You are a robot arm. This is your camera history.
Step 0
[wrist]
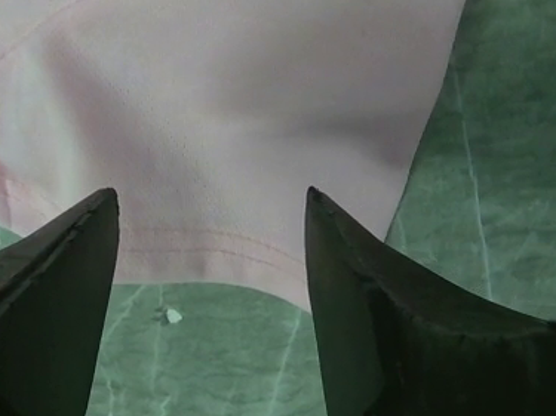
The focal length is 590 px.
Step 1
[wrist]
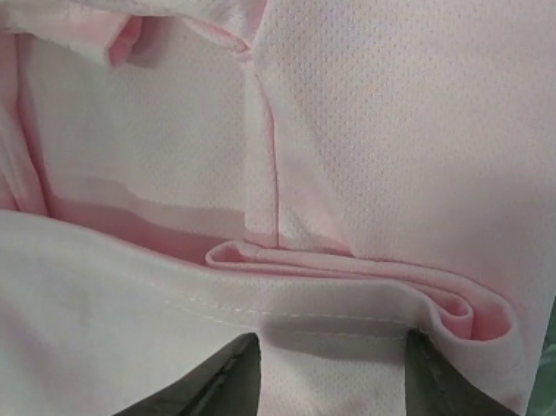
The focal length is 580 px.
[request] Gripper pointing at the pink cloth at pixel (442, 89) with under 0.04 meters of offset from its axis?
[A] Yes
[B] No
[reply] [B] No
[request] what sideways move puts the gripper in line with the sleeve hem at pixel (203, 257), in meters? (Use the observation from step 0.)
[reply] left 0.004 meters
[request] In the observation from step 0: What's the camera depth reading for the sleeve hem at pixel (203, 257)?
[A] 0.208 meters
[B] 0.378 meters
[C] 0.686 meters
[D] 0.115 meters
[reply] [A] 0.208 meters
